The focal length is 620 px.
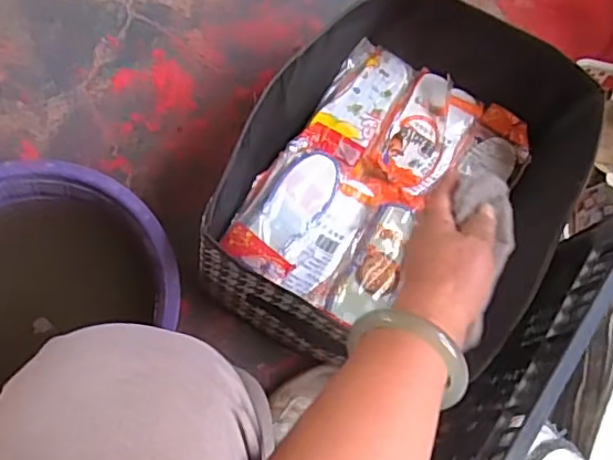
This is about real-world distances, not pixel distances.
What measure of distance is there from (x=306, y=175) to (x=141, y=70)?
292 mm

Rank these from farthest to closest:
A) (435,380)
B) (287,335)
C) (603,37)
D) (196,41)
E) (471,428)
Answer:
(603,37) → (196,41) → (287,335) → (471,428) → (435,380)

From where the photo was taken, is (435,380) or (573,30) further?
(573,30)

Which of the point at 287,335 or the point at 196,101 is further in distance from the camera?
the point at 196,101

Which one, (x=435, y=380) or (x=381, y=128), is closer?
(x=435, y=380)

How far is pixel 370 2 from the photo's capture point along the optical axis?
73.8cm

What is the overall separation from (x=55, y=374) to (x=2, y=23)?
0.709 meters

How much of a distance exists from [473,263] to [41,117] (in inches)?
24.45

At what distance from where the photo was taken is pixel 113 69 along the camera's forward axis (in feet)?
2.740

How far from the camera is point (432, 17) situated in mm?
816

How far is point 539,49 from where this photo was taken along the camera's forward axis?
0.797 m

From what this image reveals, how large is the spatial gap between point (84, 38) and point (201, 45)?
0.518ft

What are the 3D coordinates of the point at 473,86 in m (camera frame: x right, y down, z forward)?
(0.230, -0.197, 0.846)

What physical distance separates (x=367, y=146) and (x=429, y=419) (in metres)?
0.502

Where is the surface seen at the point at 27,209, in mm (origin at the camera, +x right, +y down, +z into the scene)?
(-306, -22, 673)

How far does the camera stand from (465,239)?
0.397 meters

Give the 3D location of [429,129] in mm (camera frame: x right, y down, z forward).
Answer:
(162, -132, 813)

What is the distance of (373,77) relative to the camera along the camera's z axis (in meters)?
0.822

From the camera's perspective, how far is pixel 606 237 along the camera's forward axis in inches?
24.97

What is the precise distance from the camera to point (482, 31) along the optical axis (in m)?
0.813

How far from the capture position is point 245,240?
26.63 inches

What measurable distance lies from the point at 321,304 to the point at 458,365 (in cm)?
34.1

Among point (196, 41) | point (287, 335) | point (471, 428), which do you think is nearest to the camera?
point (471, 428)
